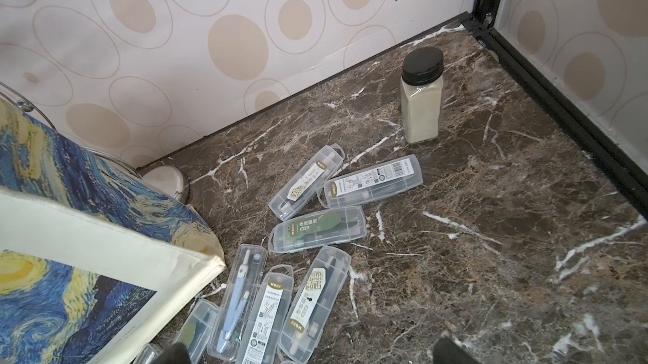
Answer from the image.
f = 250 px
### I want to add a text label beside the bottle seen at 421,78 on its side facing the gripper. Should it go to the left or right of the bottle seen at 421,78?
left

### Which direction, right or left, do you sweep the bottle seen at 421,78 to get it closer to the gripper, as the camera sees it?
left

